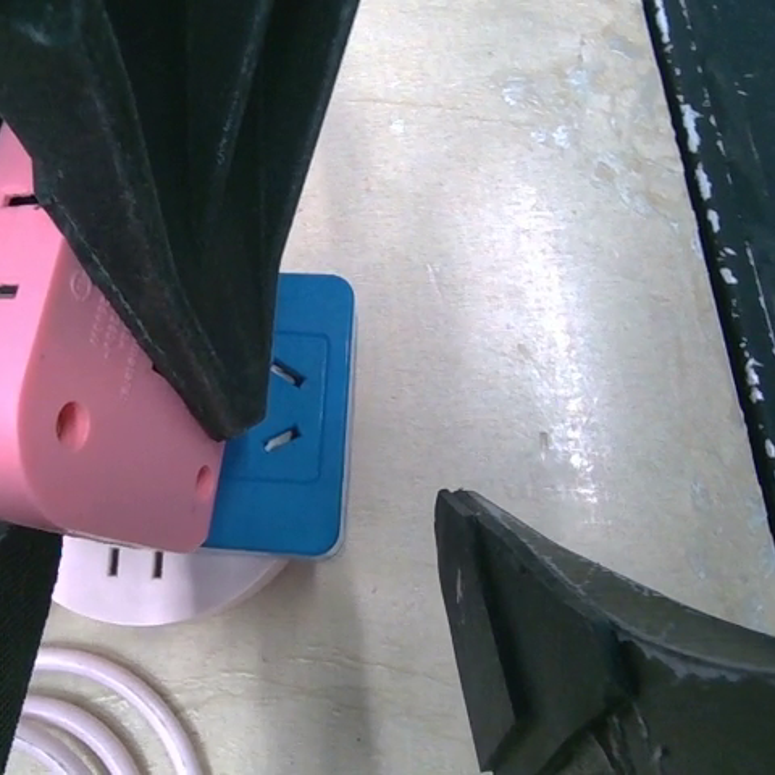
**Question:** Judging by the photo, is the pink block at pixel column 68, row 448 left of the gripper fingertips or right of them?
**Answer:** left

**Question:** With the pink block at pixel column 68, row 448 as the goal, is the required motion of the blue socket block at pixel column 281, row 483 to the left or to the right in the image?
**Answer:** left

**Question:** Toward the pink block at pixel column 68, row 448: does the blue socket block at pixel column 281, row 483 go closer to the camera or farther from the camera?
**Answer:** closer

